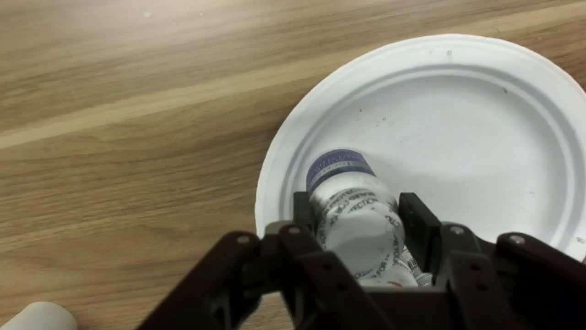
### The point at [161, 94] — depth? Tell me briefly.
That's 21.2cm.

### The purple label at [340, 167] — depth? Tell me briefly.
That's 18.1cm.

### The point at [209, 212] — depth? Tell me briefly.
That's 23.9cm.

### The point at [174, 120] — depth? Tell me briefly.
That's 21.8cm.

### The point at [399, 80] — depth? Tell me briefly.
That's 19.2cm.

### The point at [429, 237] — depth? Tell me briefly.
That's 13.3cm.

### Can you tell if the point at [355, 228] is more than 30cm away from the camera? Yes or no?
no

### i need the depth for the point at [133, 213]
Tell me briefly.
I'd say 24.1cm.

